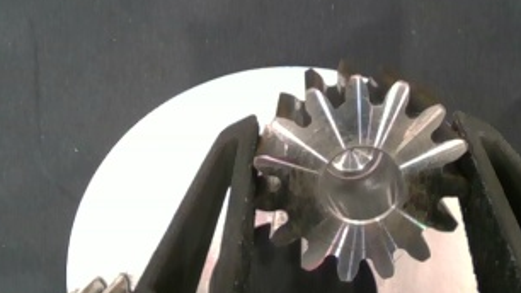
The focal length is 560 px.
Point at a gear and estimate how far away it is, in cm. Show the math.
Position in the image: (349, 167)
Edge pixels: (260, 147), (439, 201)
Size in the image = sqrt((439 - 260)^2 + (201 - 147)^2) = 187 px
Actual size ≈ 3.6 cm
Distance = focal length * actual size / size in the image = 560 * 3.6 / 187 = 10.8 cm
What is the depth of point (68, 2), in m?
0.16
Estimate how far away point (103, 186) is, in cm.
16.0
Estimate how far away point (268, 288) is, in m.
0.17
